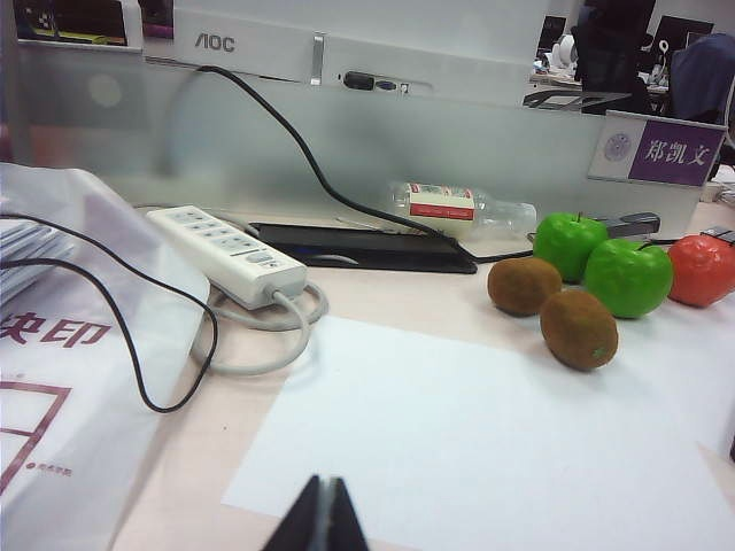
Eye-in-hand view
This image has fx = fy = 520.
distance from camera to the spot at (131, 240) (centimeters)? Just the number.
42.7
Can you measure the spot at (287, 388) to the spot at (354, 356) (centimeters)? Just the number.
6.6
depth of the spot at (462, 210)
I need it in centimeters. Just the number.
64.3
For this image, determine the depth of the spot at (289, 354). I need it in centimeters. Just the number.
38.7
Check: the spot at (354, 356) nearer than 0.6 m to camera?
Yes.
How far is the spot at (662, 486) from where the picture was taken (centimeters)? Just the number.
33.4
